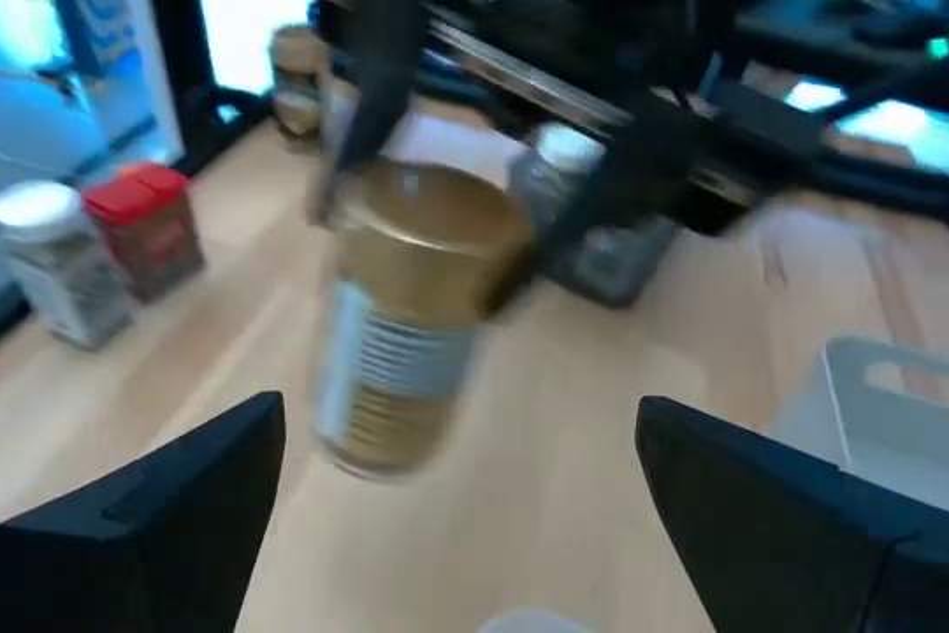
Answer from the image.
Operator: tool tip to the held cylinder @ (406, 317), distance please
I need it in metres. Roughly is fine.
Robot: approx. 0.06 metres
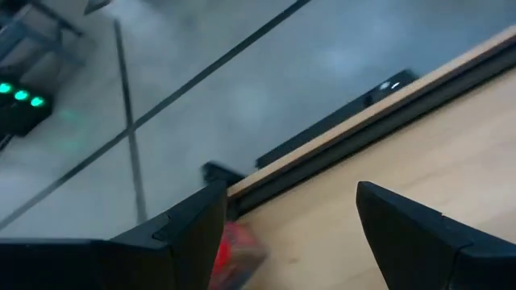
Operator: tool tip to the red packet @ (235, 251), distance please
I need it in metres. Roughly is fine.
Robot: approx. 0.13 metres
